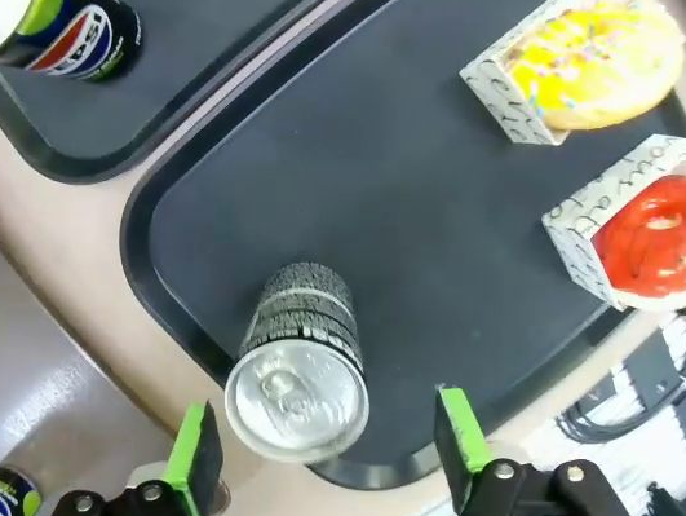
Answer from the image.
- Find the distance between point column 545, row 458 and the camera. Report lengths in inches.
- about 19.7 in
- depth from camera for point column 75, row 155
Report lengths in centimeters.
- about 23.9 cm
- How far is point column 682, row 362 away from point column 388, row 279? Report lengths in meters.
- about 0.472 m
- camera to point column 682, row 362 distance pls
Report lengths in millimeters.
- about 475 mm
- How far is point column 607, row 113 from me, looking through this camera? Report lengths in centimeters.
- about 16.7 cm
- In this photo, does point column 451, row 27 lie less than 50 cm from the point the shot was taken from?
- yes
